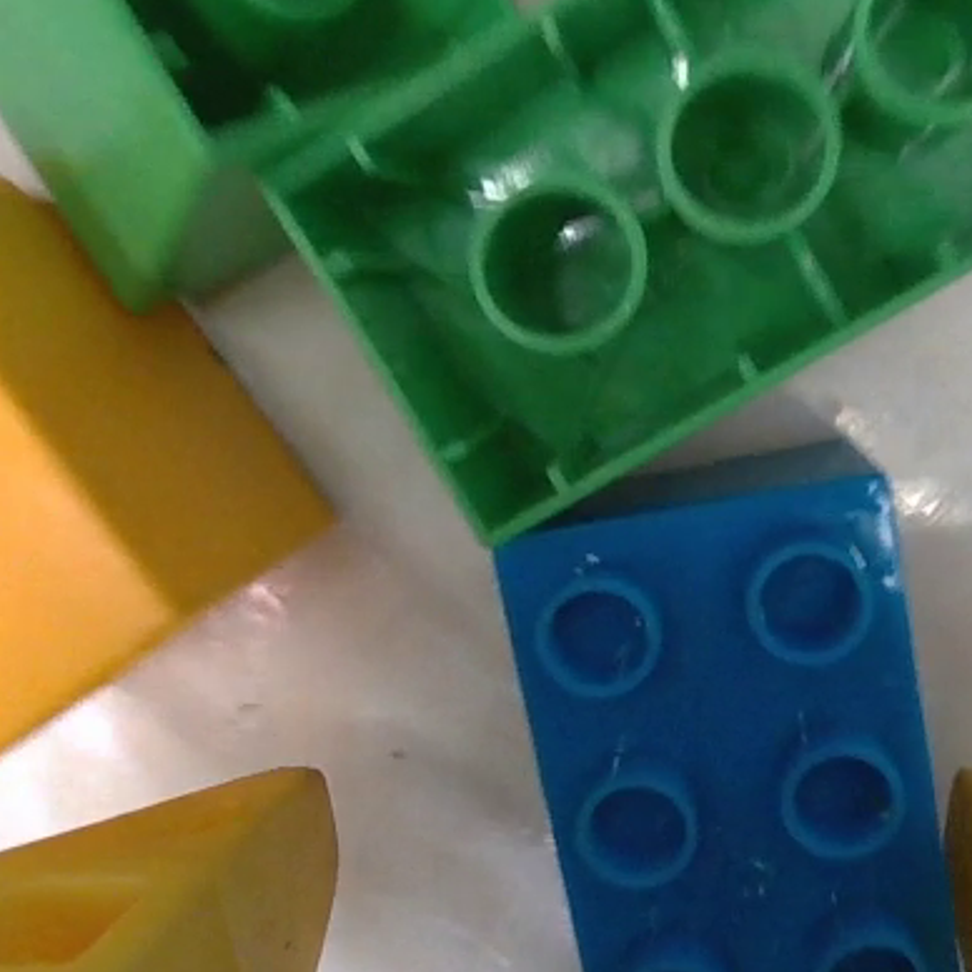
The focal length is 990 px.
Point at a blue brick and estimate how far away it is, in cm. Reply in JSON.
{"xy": [715, 647], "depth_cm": 7.8}
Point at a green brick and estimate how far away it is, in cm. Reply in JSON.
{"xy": [910, 46], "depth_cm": 8.4}
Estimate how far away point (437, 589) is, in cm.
9.9
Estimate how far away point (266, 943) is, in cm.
7.8
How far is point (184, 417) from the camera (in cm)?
8.4
